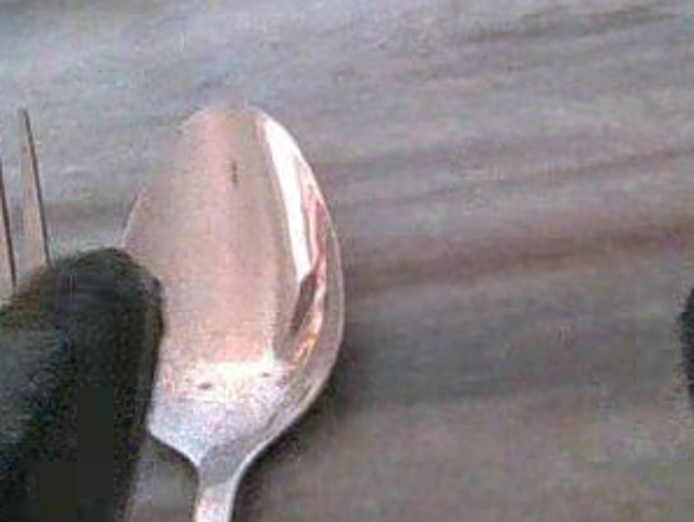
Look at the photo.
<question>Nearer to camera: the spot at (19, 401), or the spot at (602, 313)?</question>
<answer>The spot at (19, 401)</answer>
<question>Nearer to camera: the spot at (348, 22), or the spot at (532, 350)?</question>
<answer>The spot at (532, 350)</answer>
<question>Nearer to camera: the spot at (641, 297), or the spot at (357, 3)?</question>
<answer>The spot at (641, 297)</answer>
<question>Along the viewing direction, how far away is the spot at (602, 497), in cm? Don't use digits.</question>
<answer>Thirteen centimetres</answer>
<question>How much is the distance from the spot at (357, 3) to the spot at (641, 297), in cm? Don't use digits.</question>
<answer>Twelve centimetres</answer>
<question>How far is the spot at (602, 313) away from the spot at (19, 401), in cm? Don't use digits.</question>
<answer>Eleven centimetres</answer>
